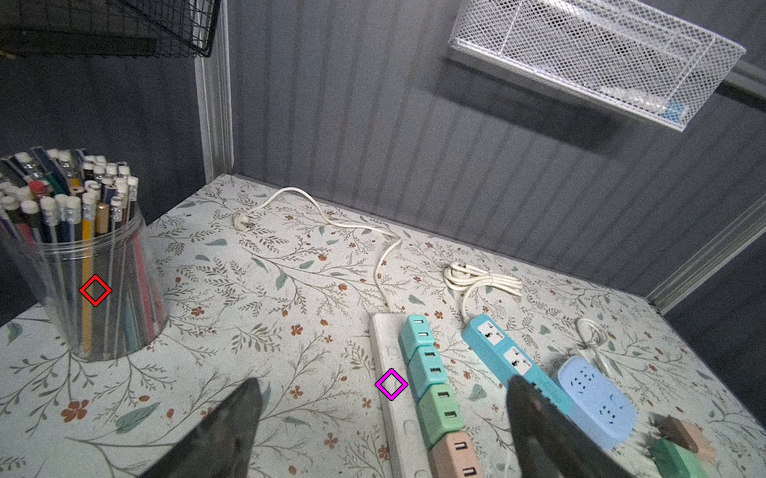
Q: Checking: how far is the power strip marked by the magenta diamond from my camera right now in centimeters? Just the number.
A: 31.7
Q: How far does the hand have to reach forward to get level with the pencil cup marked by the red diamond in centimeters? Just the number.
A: 13.9
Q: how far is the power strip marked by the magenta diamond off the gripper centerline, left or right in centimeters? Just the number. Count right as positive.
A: 1.2
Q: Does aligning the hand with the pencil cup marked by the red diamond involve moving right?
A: Nope
